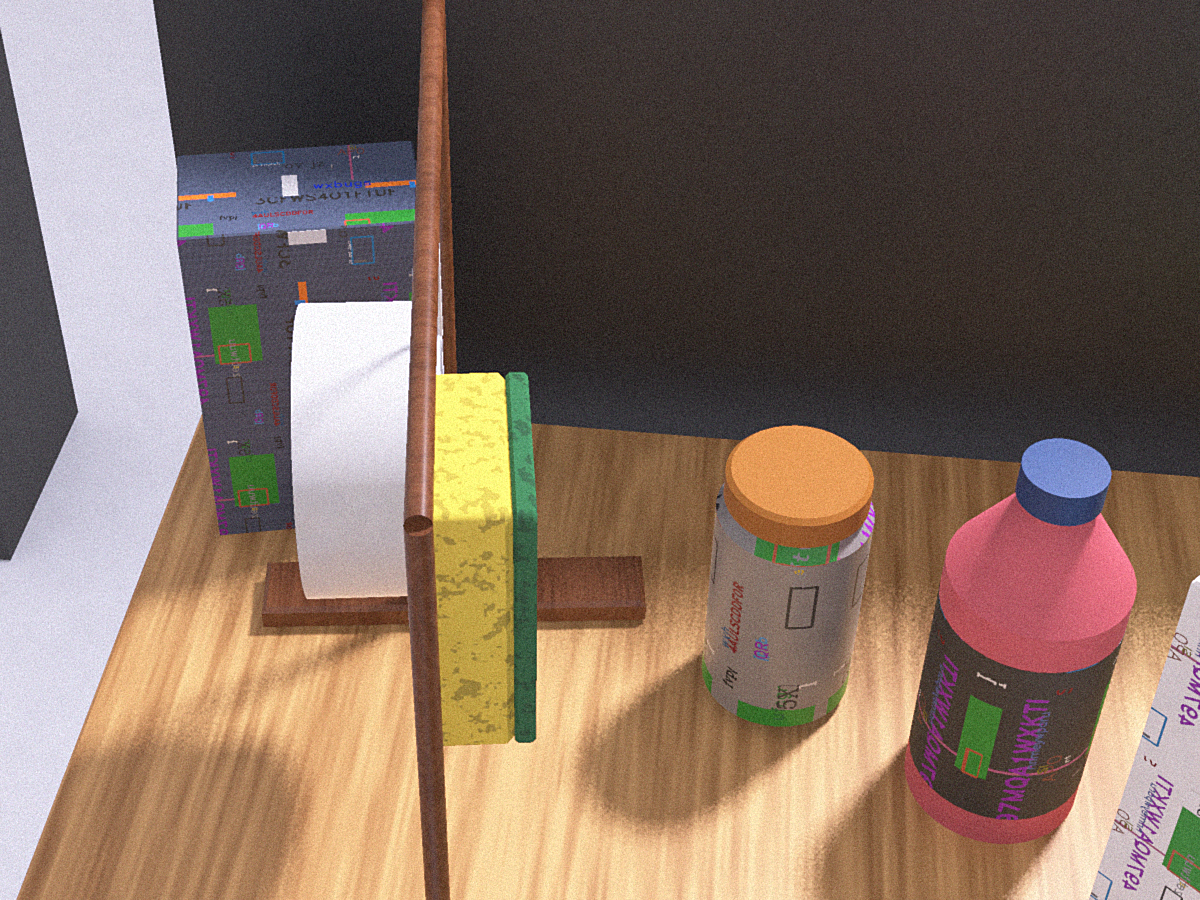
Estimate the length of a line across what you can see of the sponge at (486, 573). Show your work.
True size ≈ 10.2 cm
Endpoints: (486, 373), (486, 744)
Size in the image = 744 - 373 = 371 px
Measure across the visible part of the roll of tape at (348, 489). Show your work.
True size ≈ 9.9 cm
Endpoints: (347, 597), (352, 303)
Size in the image = √((352 - 347)² + (597 - 303)²) = 294 px
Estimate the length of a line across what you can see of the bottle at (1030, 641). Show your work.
True size ≈ 6.5 cm
Endpoints: (934, 614), (1114, 666)
Size in the image = √((1114 - 934)² + (666 - 614)²) = 187 px
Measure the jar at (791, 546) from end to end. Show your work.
True size ≈ 12.2 cm
Endpoints: (775, 725), (802, 426)
Size in the image = √((802 - 775)² + (725 - 426)²) = 300 px
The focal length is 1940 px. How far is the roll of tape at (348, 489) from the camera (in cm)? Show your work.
Distance = focal length · true size / size in the image = 1940 · 9.9 / 294 = 65.3 cm
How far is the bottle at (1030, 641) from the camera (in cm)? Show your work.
Distance = focal length · true size / size in the image = 1940 · 6.5 / 187 = 67.4 cm
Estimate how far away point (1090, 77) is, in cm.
80.4
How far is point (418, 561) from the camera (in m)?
0.449
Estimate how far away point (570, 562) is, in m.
0.829
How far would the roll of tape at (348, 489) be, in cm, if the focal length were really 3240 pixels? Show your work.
Distance = focal length · true size / size in the image = 3240 · 9.9 / 294 = 109.1 cm
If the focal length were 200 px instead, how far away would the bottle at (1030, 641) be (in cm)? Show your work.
Distance = focal length · true size / size in the image = 200 · 6.5 / 187 = 7.0 cm
